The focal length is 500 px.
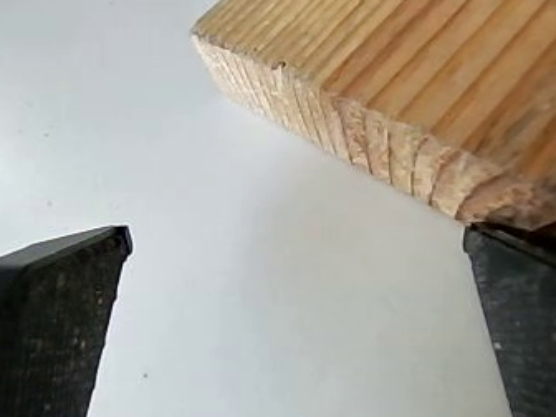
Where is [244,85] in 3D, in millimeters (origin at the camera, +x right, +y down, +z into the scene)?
(-10, -35, 143)

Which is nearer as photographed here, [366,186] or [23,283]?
[23,283]

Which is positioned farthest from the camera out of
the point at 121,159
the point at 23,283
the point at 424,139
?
the point at 121,159

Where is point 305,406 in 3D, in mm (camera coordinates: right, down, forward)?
(5, 37, 93)

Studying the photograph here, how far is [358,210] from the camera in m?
0.116

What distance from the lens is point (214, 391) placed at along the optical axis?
0.332 ft

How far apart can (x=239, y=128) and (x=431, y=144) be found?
0.224ft

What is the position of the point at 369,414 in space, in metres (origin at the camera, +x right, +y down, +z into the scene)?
(0.016, 0.036, 0.088)

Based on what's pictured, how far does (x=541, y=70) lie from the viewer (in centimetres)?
9.1

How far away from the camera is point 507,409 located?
83 mm

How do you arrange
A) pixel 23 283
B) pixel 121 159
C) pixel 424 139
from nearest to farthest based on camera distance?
1. pixel 23 283
2. pixel 424 139
3. pixel 121 159

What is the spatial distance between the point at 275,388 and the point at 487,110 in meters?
0.066

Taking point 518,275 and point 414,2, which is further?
point 414,2

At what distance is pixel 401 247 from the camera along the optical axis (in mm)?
106

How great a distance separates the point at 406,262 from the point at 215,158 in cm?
6.4

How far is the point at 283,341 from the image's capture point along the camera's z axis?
0.336 ft

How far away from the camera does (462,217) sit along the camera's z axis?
10.3 cm

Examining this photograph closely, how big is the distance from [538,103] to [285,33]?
67mm

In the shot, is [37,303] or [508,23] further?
[508,23]

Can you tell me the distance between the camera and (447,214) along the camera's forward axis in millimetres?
107

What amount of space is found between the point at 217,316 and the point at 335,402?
33 mm

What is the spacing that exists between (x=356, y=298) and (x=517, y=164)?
4.0 cm

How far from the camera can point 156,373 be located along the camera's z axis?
0.355 ft
